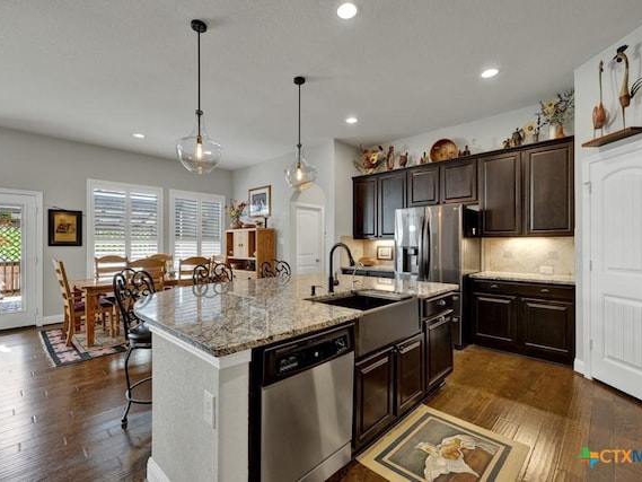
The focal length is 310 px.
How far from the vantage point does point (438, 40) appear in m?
2.60

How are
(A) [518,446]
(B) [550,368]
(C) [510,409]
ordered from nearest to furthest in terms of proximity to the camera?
1. (A) [518,446]
2. (C) [510,409]
3. (B) [550,368]

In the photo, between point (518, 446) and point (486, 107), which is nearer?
point (518, 446)

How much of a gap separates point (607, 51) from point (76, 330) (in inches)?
273

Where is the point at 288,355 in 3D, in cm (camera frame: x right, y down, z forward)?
(-15, 53, 144)

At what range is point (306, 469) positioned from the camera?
1550 millimetres

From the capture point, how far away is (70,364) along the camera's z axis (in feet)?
11.0

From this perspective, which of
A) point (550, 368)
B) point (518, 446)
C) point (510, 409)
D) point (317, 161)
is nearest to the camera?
point (518, 446)

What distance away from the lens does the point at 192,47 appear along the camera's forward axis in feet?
8.75

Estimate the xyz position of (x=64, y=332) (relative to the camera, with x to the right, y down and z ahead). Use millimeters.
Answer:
(-3519, 1255, 4281)

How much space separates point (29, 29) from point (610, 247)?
204 inches

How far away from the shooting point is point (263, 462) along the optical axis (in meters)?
1.35

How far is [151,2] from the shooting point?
2.16 meters

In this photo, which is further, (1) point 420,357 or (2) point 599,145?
(2) point 599,145

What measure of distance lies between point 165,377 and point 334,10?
2.61 meters

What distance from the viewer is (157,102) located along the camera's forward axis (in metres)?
3.71

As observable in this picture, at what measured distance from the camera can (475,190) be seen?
413 cm

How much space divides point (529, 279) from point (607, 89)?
1.95 meters

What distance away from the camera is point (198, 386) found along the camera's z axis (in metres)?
1.35

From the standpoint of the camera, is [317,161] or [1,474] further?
[317,161]

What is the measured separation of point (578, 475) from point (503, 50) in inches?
124

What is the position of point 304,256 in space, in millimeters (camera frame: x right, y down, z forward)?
(-334, 310, 6139)

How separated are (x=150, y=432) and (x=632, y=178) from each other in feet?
14.1
